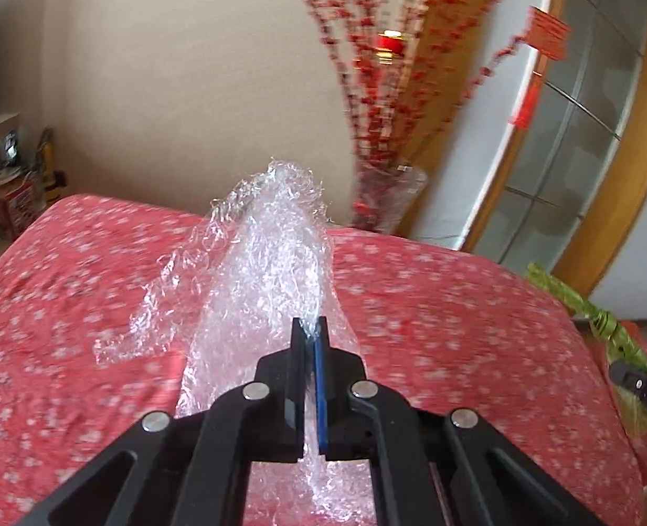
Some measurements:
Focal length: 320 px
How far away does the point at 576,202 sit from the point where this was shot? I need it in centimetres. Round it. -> 128 centimetres
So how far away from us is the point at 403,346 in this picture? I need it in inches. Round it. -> 10 inches
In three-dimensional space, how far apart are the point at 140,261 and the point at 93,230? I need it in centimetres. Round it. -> 8 centimetres
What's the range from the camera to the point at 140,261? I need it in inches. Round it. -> 10 inches
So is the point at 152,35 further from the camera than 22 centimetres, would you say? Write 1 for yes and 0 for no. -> 1
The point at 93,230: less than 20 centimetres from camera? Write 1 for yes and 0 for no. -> 0
